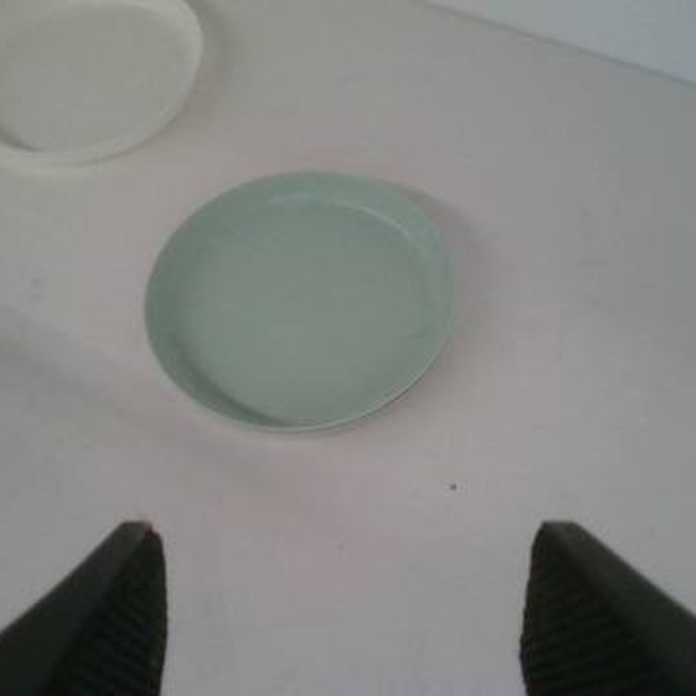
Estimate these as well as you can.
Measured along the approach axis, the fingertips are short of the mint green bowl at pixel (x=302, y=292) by 412 mm.
